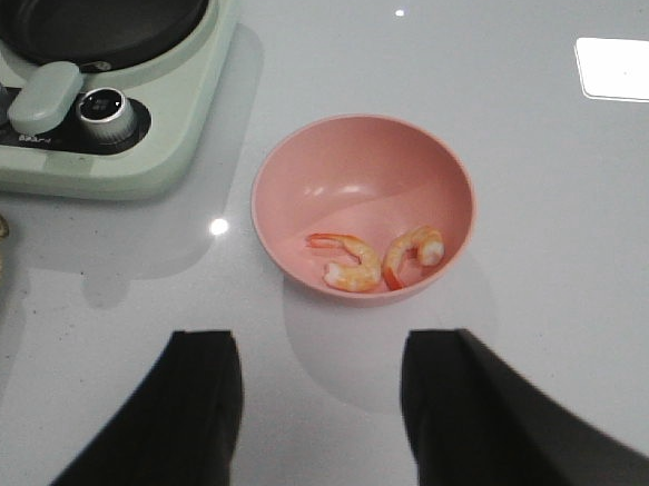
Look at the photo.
The pink bowl at (364, 181) is how far from the camera?
=> Approximately 380 mm.
What depth would a depth sensor at the camera report for the point at (561, 443)?
=> Approximately 75 mm.
Checking: how far is the point at (287, 449) from my camera right now?
=> Approximately 307 mm.
camera distance: the point at (238, 380) less than the point at (343, 50)? Yes or no?
=> Yes.
How far into the scene is the point at (510, 275), counting from the camera?
=> Approximately 360 mm.
From where this photo was taken, how far away is the point at (426, 407)?
=> Approximately 91 mm.
Find the distance between the point at (418, 236) and the pink bowl at (364, 181).
=> Approximately 58 mm.
